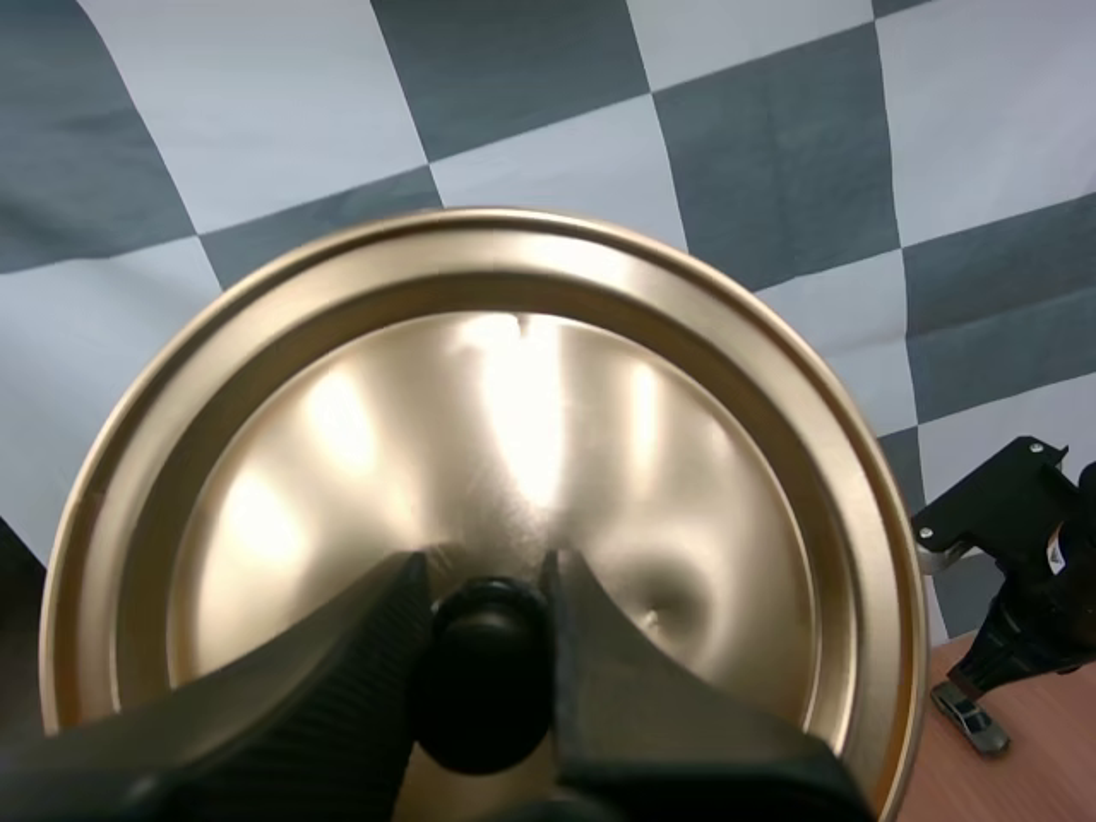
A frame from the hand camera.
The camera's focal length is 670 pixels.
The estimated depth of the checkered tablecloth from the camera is 48.0 cm.
